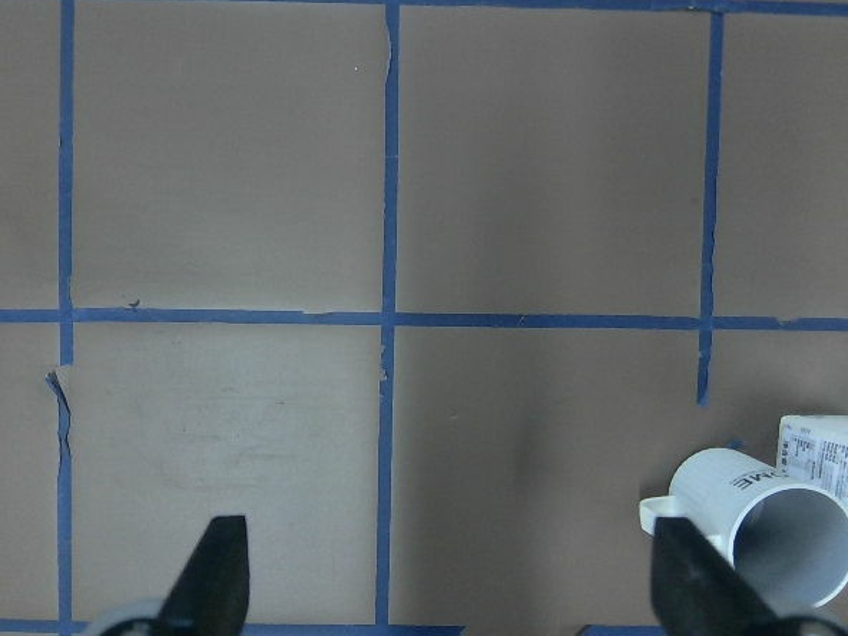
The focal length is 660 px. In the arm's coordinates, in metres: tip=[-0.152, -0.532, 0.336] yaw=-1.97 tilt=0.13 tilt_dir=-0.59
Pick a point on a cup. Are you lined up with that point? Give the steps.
Cup: at (772, 524)
Spot straight below the gripper: (403, 379)
Error right in the picture ≈ 0.263 m
Error up in the picture ≈ -0.109 m
Picture right, in the arm's axes = (cos(yaw), sin(yaw)) = (cos(-1.97), sin(-1.97)) = (-0.389, -0.921)
Picture up, in the arm's axes = (-sin(yaw), cos(yaw)) = (0.921, -0.389)
Move = error right × picture right + error up × picture up = 0.263 × (-0.389, -0.921) + (-0.109) × (0.921, -0.389) = (-0.203, -0.200) m
New position = tip + move = (-0.152, -0.532) + (-0.203, -0.200) = (-0.355, -0.732) m
Length of the move = √((-0.203)² + (-0.200)²) = 0.285 m
Lined up (within 0.02 m)? 0.285 ≥ 0.02, so no
